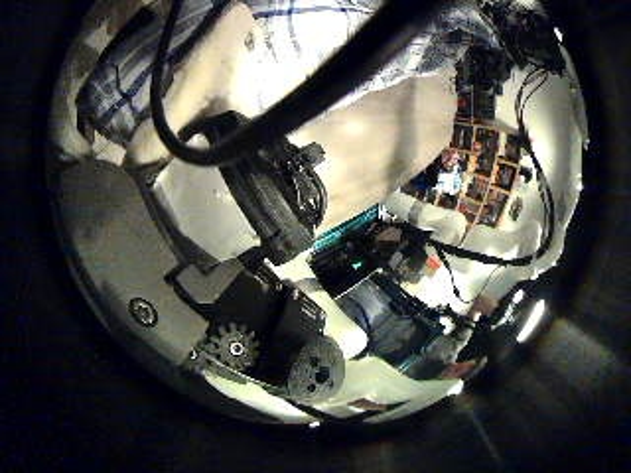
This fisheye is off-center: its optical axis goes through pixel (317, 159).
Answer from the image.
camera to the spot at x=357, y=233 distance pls about 53.7 cm
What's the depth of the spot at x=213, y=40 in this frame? about 13.7 cm
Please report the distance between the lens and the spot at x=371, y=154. about 33.7 cm
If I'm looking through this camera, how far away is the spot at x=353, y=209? about 35.4 cm
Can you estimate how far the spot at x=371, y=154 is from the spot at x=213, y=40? about 36.5 cm
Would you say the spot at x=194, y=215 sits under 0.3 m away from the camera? yes
